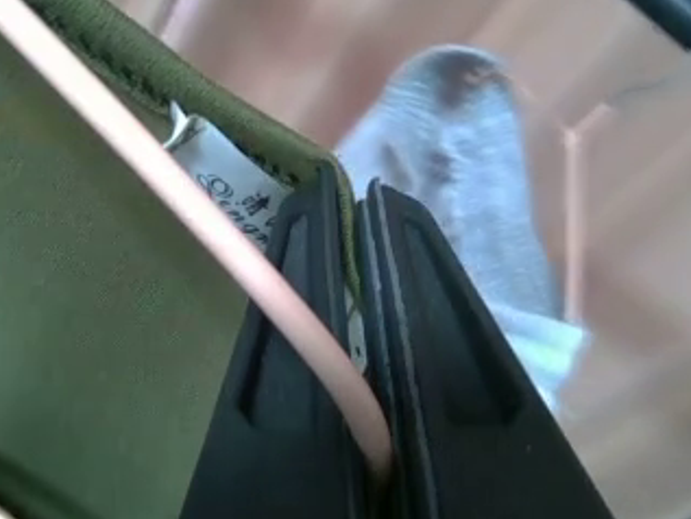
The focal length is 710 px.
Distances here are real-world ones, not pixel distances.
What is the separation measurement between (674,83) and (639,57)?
0.111 ft

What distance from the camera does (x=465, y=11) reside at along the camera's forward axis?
1.973ft

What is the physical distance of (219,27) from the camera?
71.2 cm

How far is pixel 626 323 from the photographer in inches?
27.16

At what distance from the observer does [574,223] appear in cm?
66.3

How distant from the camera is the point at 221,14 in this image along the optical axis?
70.0 cm

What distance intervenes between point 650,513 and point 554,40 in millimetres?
537

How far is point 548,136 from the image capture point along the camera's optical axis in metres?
0.630

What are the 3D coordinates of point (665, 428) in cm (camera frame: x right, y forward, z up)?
(31.8, 73.5, -16.8)

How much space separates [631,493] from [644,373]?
0.545 ft

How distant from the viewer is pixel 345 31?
0.660 meters

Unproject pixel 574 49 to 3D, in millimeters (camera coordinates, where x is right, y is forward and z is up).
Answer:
(185, 585, 172)

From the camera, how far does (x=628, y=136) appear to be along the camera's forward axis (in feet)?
1.984

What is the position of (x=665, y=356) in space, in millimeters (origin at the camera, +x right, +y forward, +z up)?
(301, 693, -91)

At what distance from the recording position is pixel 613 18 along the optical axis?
1.849ft
